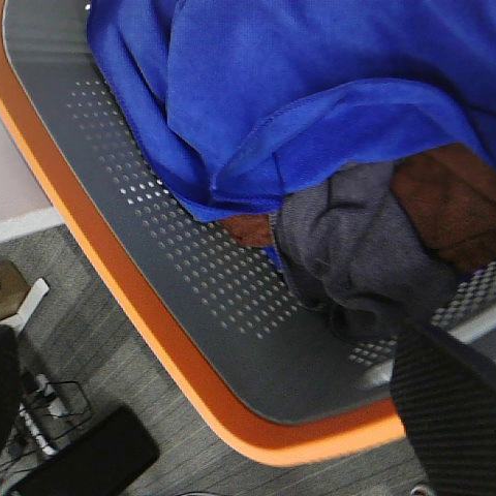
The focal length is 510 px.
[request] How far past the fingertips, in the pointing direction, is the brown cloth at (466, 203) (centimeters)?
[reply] Around 20.6 centimeters forward.
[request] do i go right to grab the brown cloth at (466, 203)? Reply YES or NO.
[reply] YES
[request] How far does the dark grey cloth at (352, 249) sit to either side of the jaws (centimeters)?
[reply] I'd say 10.6 centimeters to the right.
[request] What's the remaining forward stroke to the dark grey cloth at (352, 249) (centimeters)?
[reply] 22.4 centimeters more.
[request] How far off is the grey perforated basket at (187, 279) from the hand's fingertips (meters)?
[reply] Approximately 0.246 meters.
